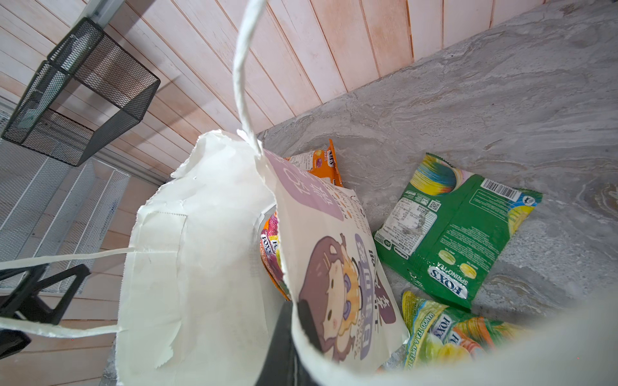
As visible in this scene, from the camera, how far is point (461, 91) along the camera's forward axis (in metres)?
0.37

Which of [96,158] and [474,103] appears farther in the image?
[96,158]

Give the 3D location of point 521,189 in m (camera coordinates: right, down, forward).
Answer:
(0.285, -0.001, 0.272)

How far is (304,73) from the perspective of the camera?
0.48m

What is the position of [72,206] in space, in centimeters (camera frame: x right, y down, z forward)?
(-61.8, 4.0, 59.6)

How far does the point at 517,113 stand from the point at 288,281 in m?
0.41

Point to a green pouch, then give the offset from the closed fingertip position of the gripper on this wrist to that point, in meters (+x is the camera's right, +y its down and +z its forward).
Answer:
(457, 227), offset (0.206, -0.006, 0.180)

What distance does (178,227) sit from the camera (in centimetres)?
25.8

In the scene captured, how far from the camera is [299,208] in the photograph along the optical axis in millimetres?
131

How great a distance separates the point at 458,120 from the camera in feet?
1.14

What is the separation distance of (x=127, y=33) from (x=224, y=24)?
204 millimetres

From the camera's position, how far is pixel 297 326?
0.252 feet

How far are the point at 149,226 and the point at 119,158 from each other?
675 millimetres

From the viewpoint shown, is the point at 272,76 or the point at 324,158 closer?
the point at 324,158

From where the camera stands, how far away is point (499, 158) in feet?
0.99

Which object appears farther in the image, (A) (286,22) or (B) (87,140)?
(B) (87,140)

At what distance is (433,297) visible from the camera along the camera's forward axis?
0.28 meters

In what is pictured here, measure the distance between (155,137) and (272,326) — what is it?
2.249ft
